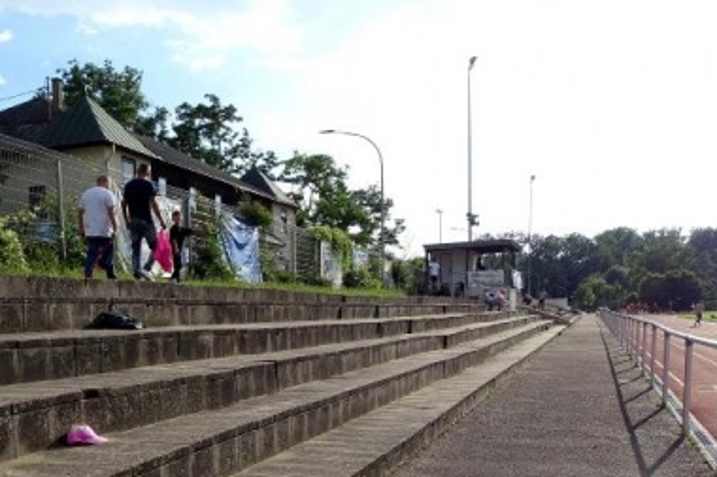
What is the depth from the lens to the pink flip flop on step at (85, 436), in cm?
408.4
